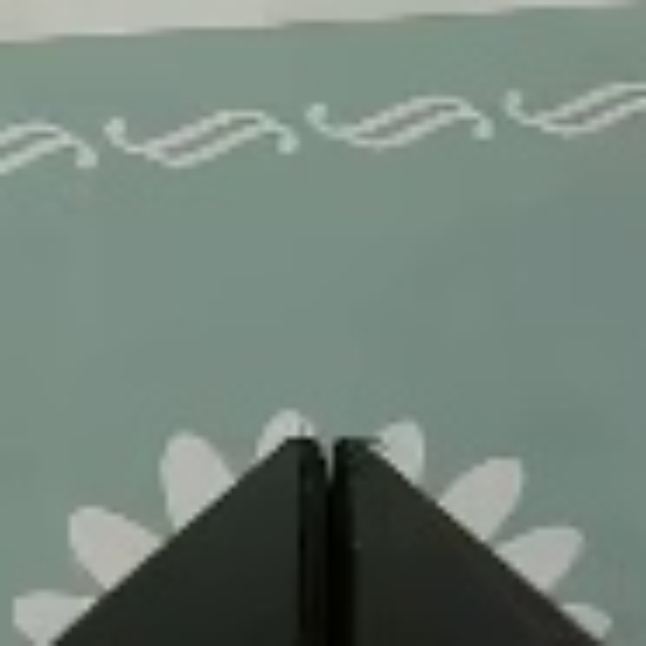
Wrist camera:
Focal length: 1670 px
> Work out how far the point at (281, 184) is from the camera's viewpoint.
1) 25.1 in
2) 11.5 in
2) 11.5 in
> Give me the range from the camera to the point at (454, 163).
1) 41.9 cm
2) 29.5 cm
2) 29.5 cm
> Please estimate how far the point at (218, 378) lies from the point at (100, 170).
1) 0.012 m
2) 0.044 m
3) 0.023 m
2) 0.044 m
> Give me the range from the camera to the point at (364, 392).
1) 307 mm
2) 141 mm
1) 307 mm
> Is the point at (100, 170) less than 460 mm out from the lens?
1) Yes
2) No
1) Yes
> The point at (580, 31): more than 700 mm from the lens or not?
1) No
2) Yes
1) No
